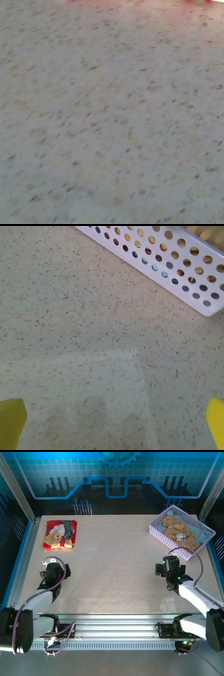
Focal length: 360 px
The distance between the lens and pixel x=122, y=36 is 9.0 inches.
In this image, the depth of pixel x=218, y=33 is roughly 8.9 inches.
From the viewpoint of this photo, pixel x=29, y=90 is 8.2 inches away.
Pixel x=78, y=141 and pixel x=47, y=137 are 0.7 inches apart.
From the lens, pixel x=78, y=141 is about 7.5 inches away.
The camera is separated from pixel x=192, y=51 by 8.6 inches.
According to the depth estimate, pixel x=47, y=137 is 7.5 inches from the camera.
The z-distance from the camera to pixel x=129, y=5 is 9.5 inches.
